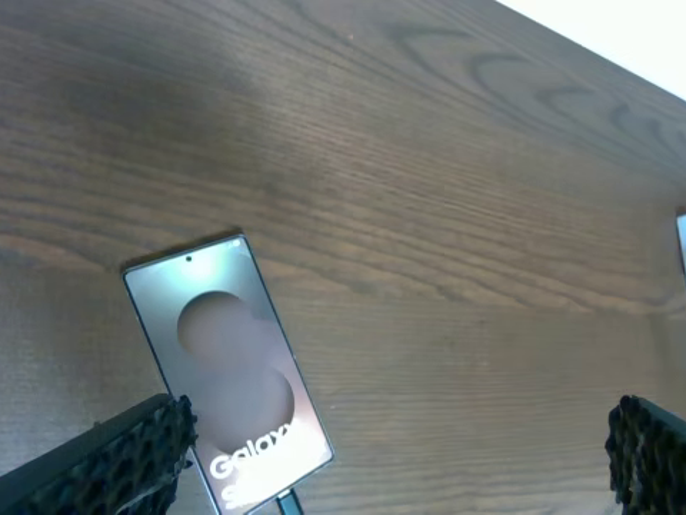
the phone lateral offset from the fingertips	left: 12.8 centimetres
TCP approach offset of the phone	17.9 centimetres
